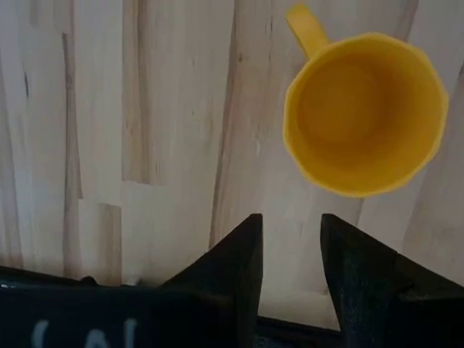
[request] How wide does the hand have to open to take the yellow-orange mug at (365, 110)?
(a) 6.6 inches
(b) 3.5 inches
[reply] b
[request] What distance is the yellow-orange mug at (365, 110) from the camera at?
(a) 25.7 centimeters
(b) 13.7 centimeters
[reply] a
